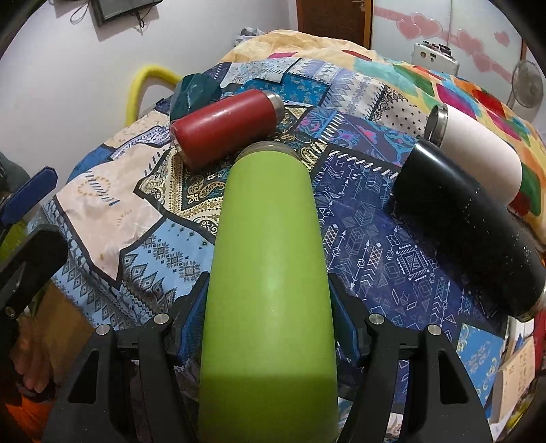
- How far away from the viewer does the spot at pixel (131, 159) sit?
A) 3.0 in
B) 9.9 in
C) 5.5 in
- B
- Check whether the distance from the camera to the spot at pixel (276, 337) is below 5.4 in.
A) No
B) Yes
- B
- Find the depth of the spot at pixel (275, 175).
A) 7.1 in
B) 10.9 in
C) 4.7 in
D) 16.5 in
- C
- Distance between the spot at pixel (131, 159) and the spot at pixel (104, 217) please
A) 15.8 in
B) 8.1 in
C) 4.2 in
- C
- What depth would a depth sensor at the camera report for the spot at pixel (104, 217)?
A) 7.6 in
B) 13.5 in
- A
- What is the direct line distance between the spot at pixel (281, 336) and the spot at pixel (261, 245)?
A) 0.8 in
B) 3.0 in
C) 1.6 in
- C
